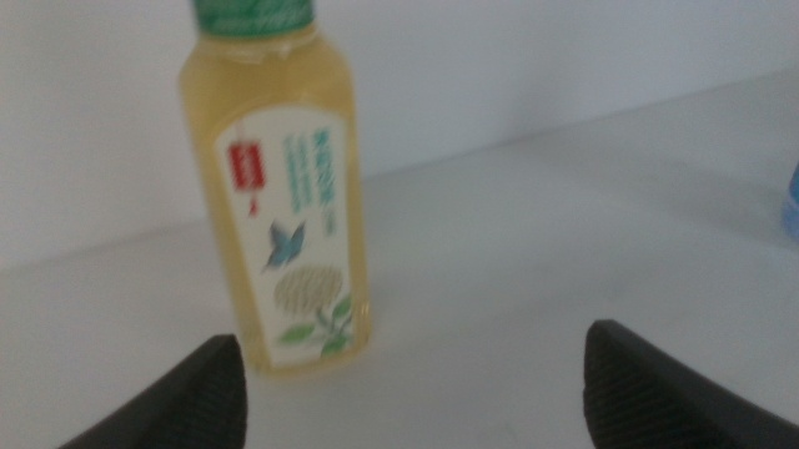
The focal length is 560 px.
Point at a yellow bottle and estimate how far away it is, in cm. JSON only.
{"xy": [265, 75], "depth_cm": 19.6}
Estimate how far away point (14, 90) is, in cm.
29.5
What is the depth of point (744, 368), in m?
0.261
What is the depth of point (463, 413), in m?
0.249
